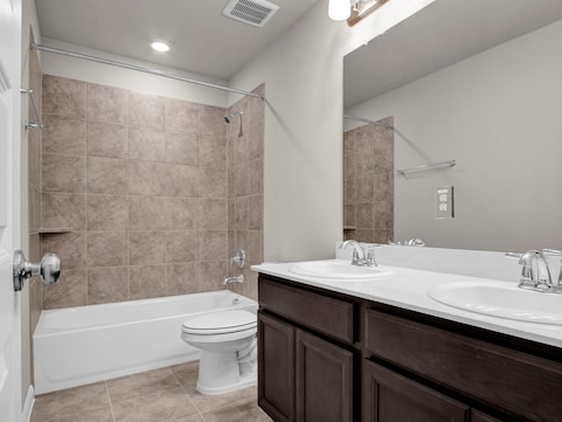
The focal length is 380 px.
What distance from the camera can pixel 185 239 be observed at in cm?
362

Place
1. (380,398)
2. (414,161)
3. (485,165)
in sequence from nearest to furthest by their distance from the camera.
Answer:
(380,398)
(485,165)
(414,161)

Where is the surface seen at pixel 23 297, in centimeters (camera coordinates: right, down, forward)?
(-128, 43, 203)

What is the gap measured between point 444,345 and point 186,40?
2.89 meters

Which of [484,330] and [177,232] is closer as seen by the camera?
[484,330]

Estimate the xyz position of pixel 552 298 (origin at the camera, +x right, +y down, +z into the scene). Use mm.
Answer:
(799, 258, 1051)

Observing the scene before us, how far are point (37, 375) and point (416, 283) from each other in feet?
7.78

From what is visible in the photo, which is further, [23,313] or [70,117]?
[70,117]

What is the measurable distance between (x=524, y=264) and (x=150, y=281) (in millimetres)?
3029

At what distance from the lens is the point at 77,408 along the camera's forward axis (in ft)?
7.44

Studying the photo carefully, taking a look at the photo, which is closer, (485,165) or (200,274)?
(485,165)

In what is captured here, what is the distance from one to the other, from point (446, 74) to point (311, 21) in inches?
48.4

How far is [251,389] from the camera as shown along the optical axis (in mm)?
2406

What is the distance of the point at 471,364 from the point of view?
2.99 feet

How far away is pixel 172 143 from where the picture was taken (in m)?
3.58

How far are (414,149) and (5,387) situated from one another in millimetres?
1648

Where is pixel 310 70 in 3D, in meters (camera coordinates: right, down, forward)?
(0.20, -0.92, 2.50)

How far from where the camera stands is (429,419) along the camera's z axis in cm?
102

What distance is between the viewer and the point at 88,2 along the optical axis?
2.59m

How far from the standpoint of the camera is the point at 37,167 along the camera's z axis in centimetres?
286

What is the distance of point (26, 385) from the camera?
87.8 inches

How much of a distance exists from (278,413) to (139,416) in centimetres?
86

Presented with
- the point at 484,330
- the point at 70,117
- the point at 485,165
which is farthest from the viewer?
the point at 70,117
